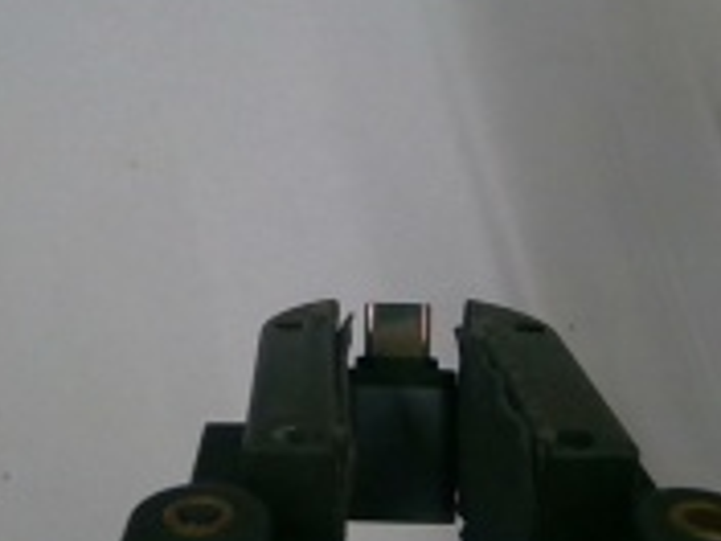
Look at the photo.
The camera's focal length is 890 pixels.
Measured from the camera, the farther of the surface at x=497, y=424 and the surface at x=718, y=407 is the surface at x=718, y=407.
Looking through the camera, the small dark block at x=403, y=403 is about 8.8 centimeters away.
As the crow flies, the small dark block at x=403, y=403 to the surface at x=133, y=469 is 11.5 centimeters.
